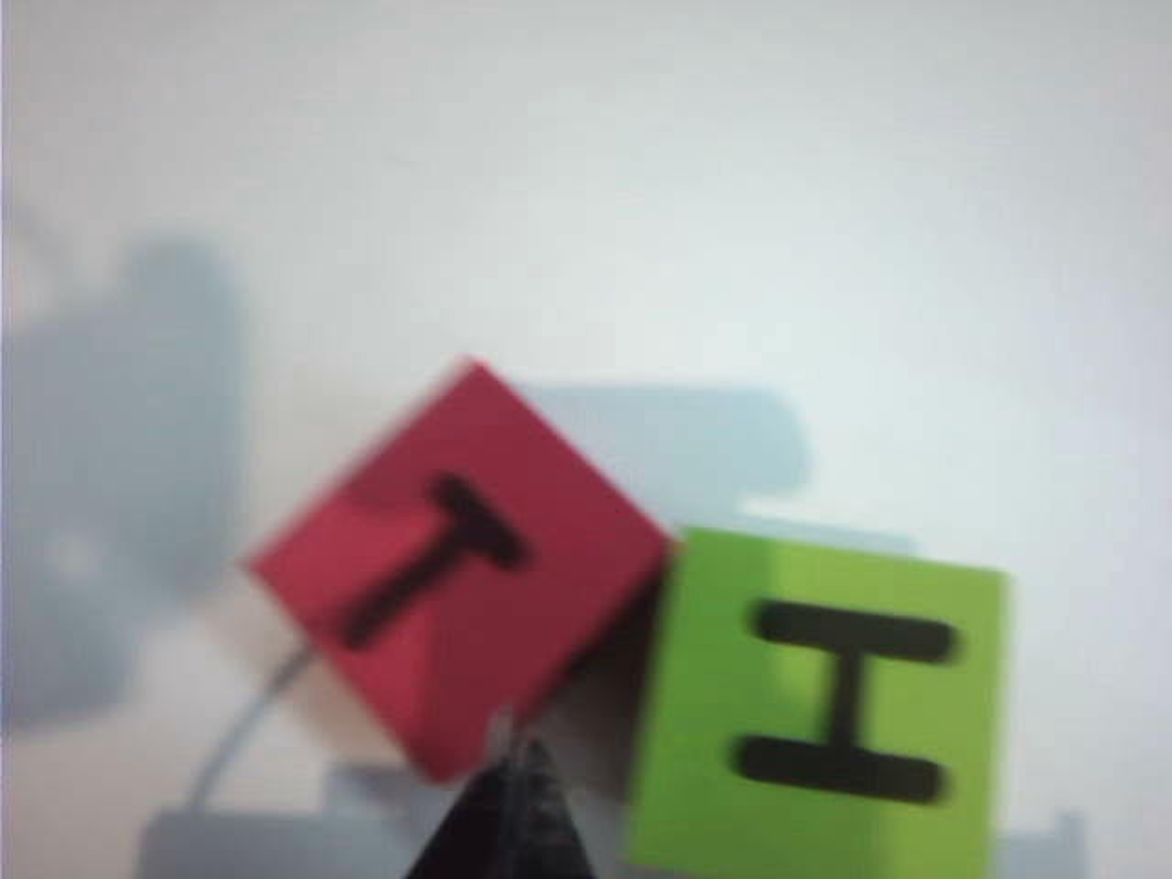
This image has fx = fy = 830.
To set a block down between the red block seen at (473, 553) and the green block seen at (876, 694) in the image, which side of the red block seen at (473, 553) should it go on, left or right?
right
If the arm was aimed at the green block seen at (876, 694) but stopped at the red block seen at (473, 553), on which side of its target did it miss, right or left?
left
